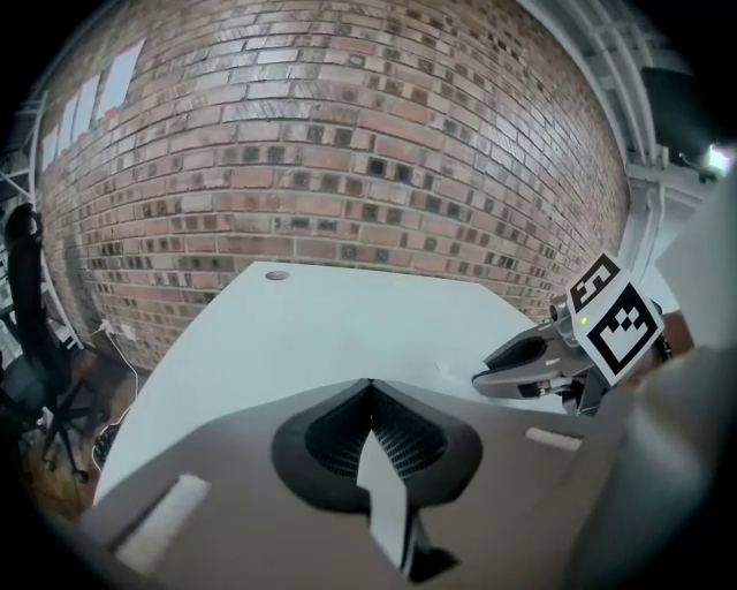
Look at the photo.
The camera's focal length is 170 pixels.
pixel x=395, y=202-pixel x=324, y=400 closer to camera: pixel x=324, y=400
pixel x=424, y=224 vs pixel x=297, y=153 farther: pixel x=424, y=224
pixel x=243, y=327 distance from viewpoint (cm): 21.7
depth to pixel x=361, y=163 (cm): 38.2
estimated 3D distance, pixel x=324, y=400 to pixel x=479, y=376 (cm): 18.0
